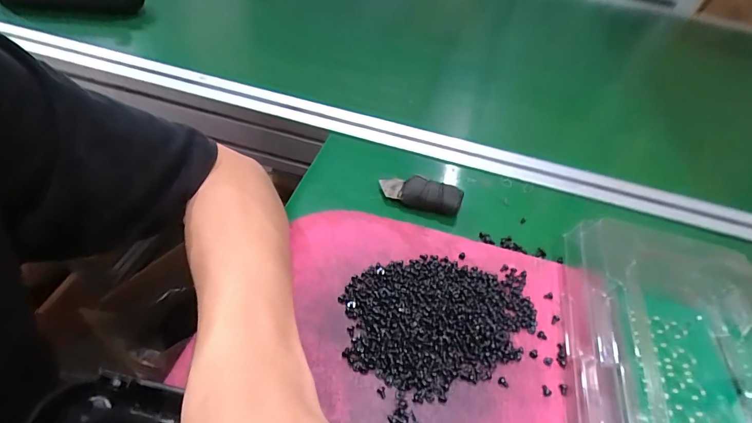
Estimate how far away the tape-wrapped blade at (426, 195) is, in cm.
34.1
